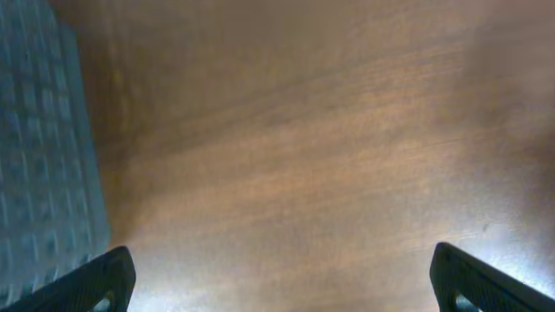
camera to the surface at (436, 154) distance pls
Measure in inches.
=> Around 12.8 in.
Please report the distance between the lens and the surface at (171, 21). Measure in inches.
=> The depth is 15.2 in.
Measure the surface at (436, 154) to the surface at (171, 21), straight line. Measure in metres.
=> 0.357 m
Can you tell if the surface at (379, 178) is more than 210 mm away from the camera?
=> Yep
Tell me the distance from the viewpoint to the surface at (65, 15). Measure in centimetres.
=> Roughly 41.0 cm from the viewpoint.
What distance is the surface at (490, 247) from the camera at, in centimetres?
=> It's roughly 31.0 cm from the lens.
